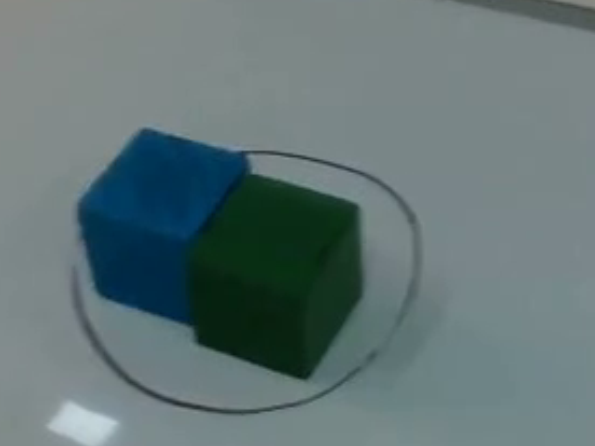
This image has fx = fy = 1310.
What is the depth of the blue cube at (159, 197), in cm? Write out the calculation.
Actual size ≈ 6.8 cm
Edges: (120, 301), (182, 138)
Size in pixels = √((182 − 120)² + (301 − 138)²) = 174 px
Distance from the camera = focal length × actual size / size in pixels = 1310 × 6.8 / 174 = 51.2 cm
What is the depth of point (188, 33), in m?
0.650
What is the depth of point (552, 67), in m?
0.614
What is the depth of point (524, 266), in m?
0.530
